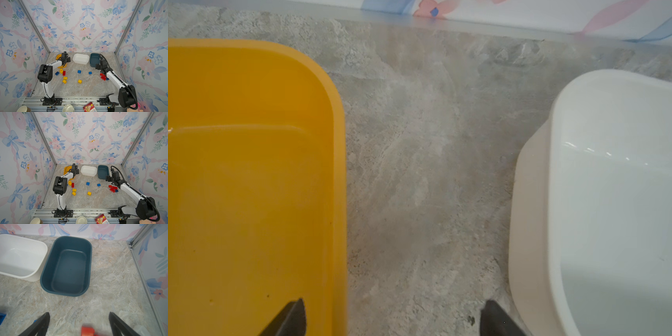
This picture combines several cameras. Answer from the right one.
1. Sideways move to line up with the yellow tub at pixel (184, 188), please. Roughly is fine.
Left: 5 inches
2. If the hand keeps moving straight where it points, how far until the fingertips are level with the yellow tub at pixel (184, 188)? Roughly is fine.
About 4 inches
